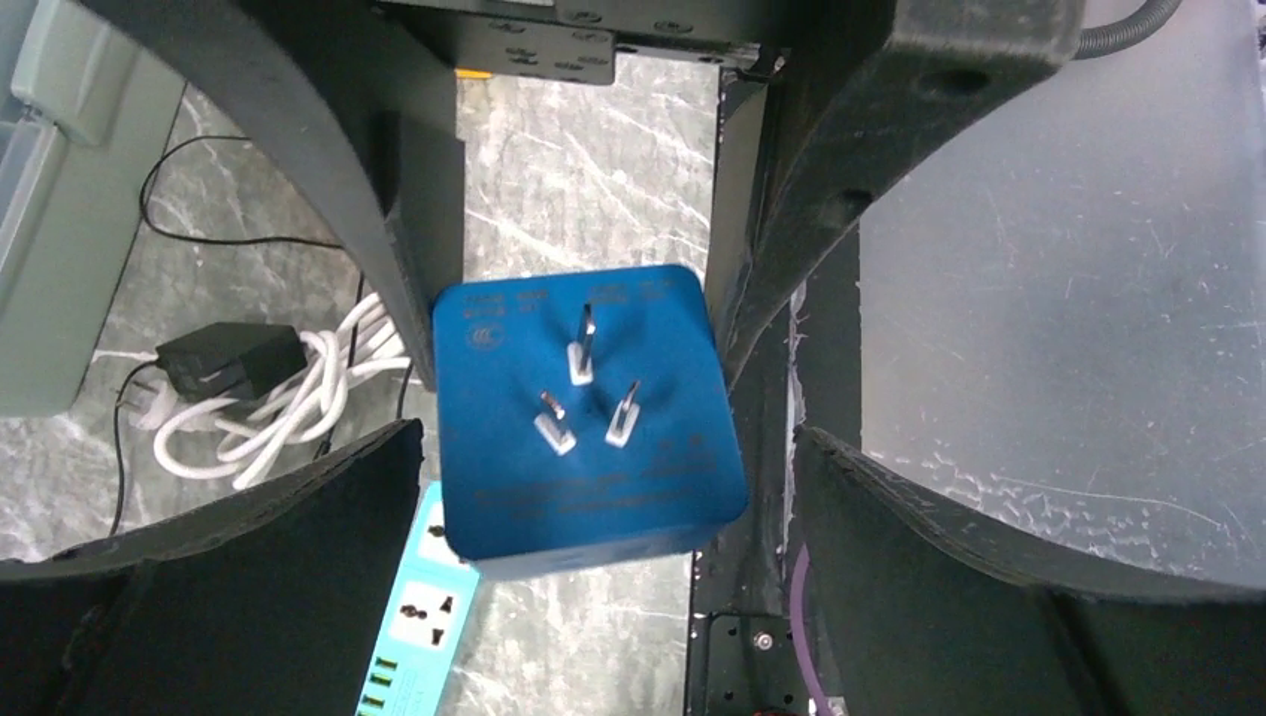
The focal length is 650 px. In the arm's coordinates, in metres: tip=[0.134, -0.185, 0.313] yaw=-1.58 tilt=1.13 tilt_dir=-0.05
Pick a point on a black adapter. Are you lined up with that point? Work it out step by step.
Black adapter: pixel (230, 361)
Spot straight below the gripper: (605, 437)
Gap right in the image ≈ -0.208 m
Gap up in the image ≈ 0.067 m
Image right, in the arm's axes = (cos(yaw), sin(yaw)) = (cos(-1.58), sin(-1.58)) = (-0.009, -1.000)
Image up, in the arm's axes = (-sin(yaw), cos(yaw)) = (1.000, -0.009)
Move = gap right · image right + gap up · image up = -0.208 · (-0.009, -1.000) + 0.067 · (1.000, -0.009) = (0.069, 0.207) m
Target = tip + move = (0.134, -0.185) + (0.069, 0.207) = (0.203, 0.022) m
Length of the move = √(0.069² + 0.207²) = 0.218 m
Lined up (within 0.02 m)? 0.218 ≥ 0.02, so no
